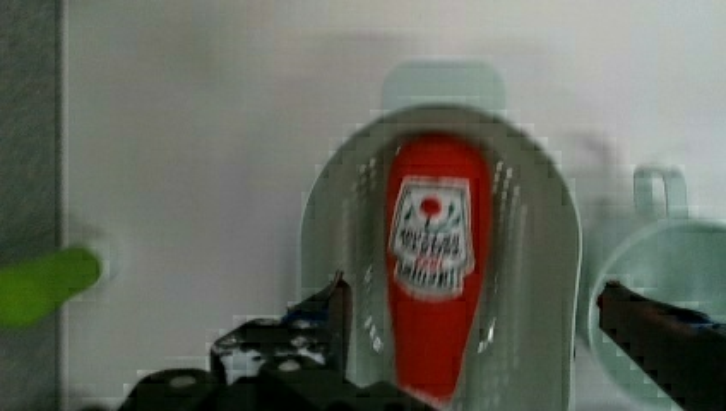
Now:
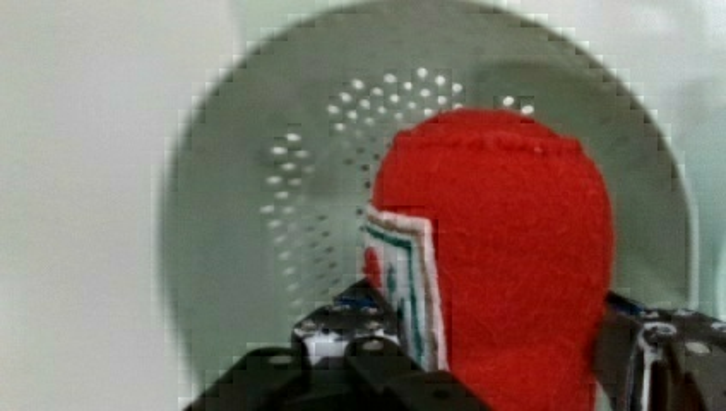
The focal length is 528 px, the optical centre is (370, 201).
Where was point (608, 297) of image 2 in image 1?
on the gripper
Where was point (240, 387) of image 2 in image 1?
on the gripper
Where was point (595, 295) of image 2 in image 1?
moved
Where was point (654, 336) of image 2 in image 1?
on the gripper
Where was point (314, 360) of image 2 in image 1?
on the gripper
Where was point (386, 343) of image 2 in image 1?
on the gripper
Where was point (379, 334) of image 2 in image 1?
on the gripper
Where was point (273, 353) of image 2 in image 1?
on the gripper
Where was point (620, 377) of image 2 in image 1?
on the gripper
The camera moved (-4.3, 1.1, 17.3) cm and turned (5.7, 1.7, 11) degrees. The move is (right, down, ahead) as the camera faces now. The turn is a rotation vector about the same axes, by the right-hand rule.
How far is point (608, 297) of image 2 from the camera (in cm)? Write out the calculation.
Same point in image 1: it moves with the camera, so can't triangulate
Depth ≈ 14.4 cm
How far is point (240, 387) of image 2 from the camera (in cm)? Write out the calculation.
Same point in image 1: it moves with the camera, so can't triangulate
Depth ≈ 9.4 cm
